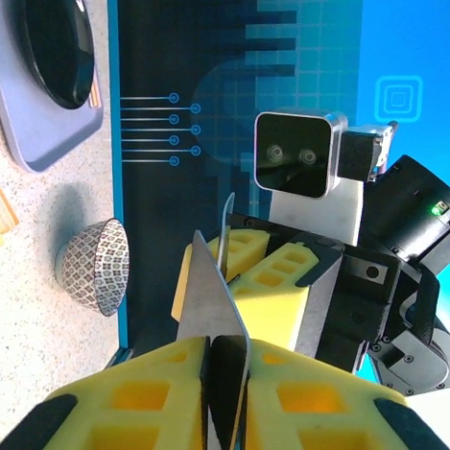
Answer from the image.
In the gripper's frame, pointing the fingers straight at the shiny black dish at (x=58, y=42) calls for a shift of 184 mm to the left and 61 mm up.
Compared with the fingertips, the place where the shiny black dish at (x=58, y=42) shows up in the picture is higher.
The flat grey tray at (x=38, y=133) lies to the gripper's left.
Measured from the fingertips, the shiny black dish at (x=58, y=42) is 423 mm away.
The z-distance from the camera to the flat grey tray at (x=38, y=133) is 388 mm.
